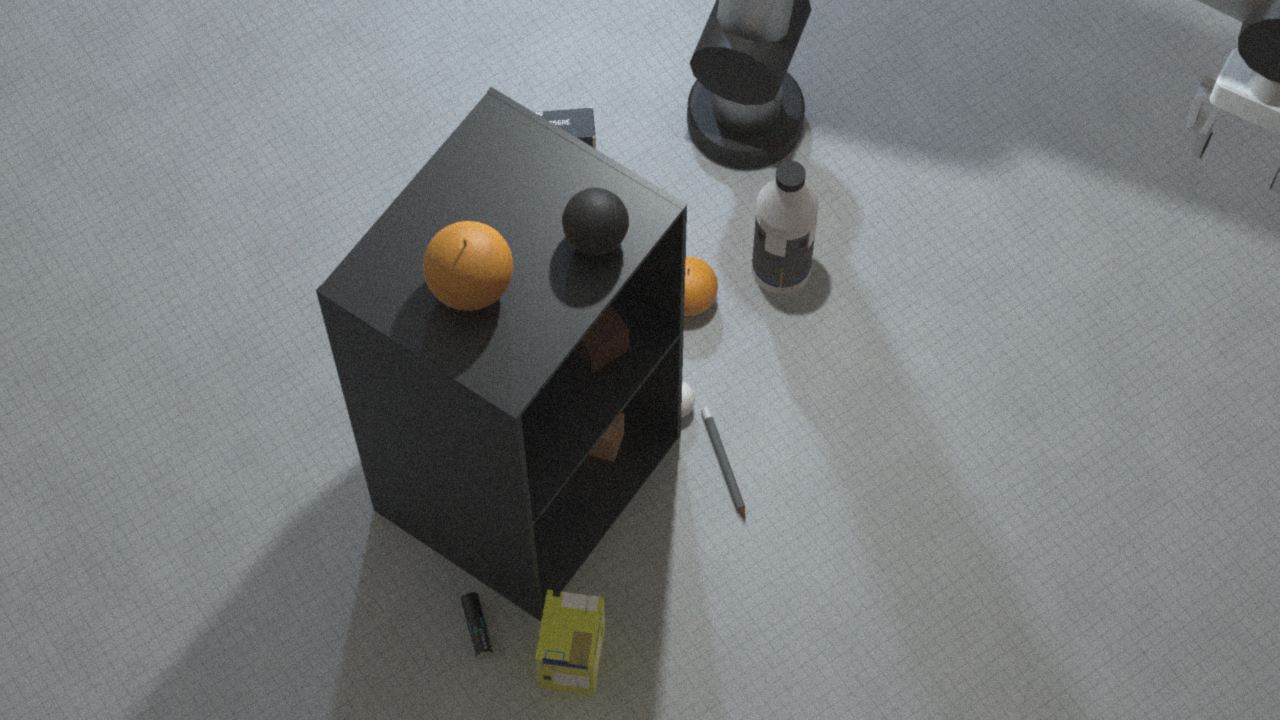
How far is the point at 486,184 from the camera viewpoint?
2.070 metres

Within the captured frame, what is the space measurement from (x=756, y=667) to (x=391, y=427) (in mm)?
457

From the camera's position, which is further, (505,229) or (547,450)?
(547,450)

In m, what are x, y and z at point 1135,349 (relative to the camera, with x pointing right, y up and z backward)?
(0.524, 0.011, -2.528)

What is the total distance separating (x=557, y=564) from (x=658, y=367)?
23.0 centimetres

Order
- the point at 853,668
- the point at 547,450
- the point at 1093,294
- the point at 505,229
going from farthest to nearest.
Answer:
the point at 1093,294 → the point at 853,668 → the point at 547,450 → the point at 505,229

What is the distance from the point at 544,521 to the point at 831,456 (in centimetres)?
30.5

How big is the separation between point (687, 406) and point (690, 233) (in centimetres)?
22.4

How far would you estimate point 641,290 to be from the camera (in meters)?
2.243

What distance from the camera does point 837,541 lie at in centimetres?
243.1

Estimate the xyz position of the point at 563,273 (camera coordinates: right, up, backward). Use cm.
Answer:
(-6.5, 7.3, -203.0)

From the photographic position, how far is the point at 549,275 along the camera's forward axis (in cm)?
203.0

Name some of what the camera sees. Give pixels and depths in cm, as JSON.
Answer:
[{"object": "bottle", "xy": [785, 231], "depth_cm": 243.8}, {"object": "pen", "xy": [723, 460], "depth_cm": 246.2}]

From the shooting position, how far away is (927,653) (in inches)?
93.58

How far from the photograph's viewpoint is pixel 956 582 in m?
2.411

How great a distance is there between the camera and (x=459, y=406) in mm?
2031

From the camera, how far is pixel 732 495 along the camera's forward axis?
2447mm

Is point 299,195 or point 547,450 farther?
point 299,195
